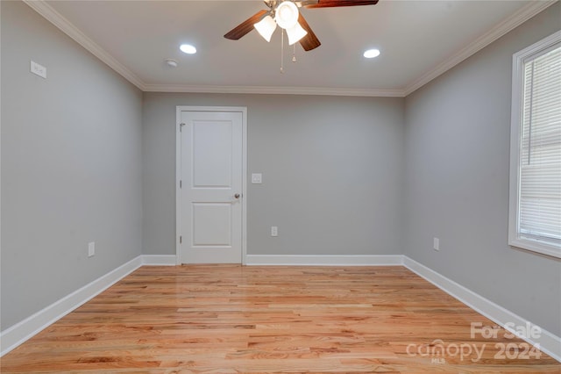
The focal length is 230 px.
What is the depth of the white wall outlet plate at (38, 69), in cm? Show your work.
Opposite edges: (30, 65), (46, 73)
True size ≈ 13.4 cm
Size in the image = √((46 − 30)² + (73 − 65)²) = 18 px
Depth = focal length × true size ÷ size in the image = 230 × 13.4 ÷ 18 = 171.2 cm
